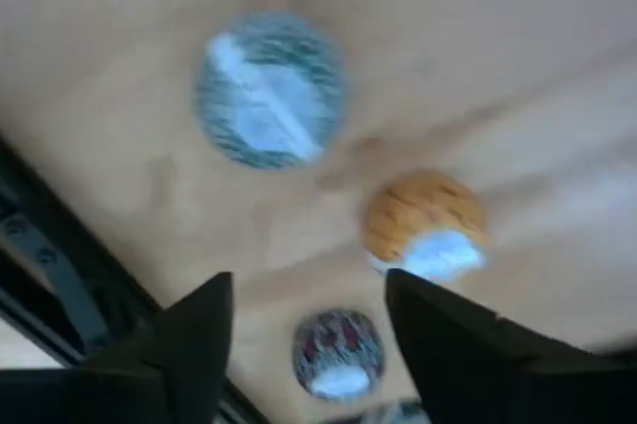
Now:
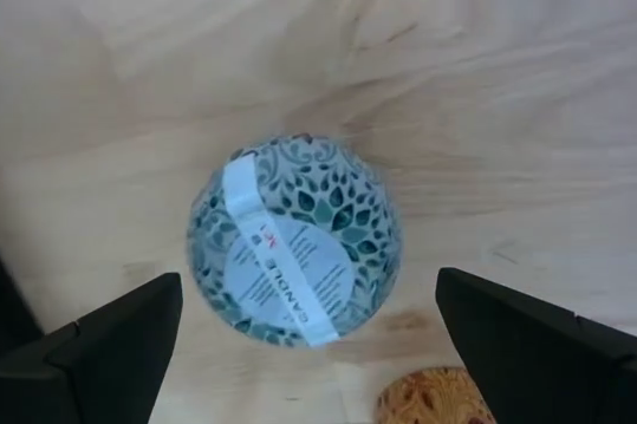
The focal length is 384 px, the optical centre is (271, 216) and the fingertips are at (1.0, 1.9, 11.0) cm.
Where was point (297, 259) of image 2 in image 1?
[279, 95]
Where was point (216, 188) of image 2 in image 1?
[207, 59]
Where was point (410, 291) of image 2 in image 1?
[362, 119]
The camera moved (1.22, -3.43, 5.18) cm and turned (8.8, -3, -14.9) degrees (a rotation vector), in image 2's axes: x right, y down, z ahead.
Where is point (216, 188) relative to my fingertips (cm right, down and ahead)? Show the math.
Match in image 1: (207, 59)
Lens distortion: small
Corrected for the turn = (207, 59) rotated by (-8.8, 3, 14.9) degrees = (263, 116)
Disparity in y = 116 - 188 = -72 px
Pixels from centre = 116 - 216 = -100 px
Depth = (focal length * move down - pixels from centre * move ahead) / disparity = (384 * (-3.43) - (-100) * 5.18) / (-72) = (-1317.12 - (-518)) / (-72) = -799.12 / (-72) = 11.1 cm
Right of the camera = (x - centre x) * depth / focal length = (216 - 271) * 11.1 / 384 = -1.6 cm
Down from the camera = (y - centre y) * depth / focal length = (188 - 216) * 11.1 / 384 = -0.8 cm
From the fingertips = (right, down, depth) - fingertips = (-1.6, -0.8, 11.1) - (1.0, 1.9, 11.0) = (-2.6, -2.7, 0.1) cm
Between the fingers? no
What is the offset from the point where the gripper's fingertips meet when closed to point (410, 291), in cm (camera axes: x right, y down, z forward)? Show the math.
Match in image 1: (362, 119)
Lens distortion: small
Corrected for the turn = (362, 119) rotated by (-8.8, 3, 14.9) degrees = (395, 207)
Disparity in y = 207 - 291 = -84 px
Pixels from centre = 207 - 216 = -9 px
Depth = (focal length * move down - pixels from centre * move ahead) / disparity = (384 * (-3.43) - (-9) * 5.18) / (-84) = (-1317.12 - (-46.62)) / (-84) = -1270.5 / (-84) = 15.1 cm
Right of the camera = (x - centre x) * depth / focal length = (410 - 271) * 15.1 / 384 = 5.5 cm
Down from the camera = (y - centre y) * depth / focal length = (291 - 216) * 15.1 / 384 = 2.9 cm
From the fingertips = (right, down, depth) - fingertips = (5.5, 2.9, 15.1) - (1.0, 1.9, 11.0) = (4.5, 1.0, 4.1) cm
Between the fingers? no
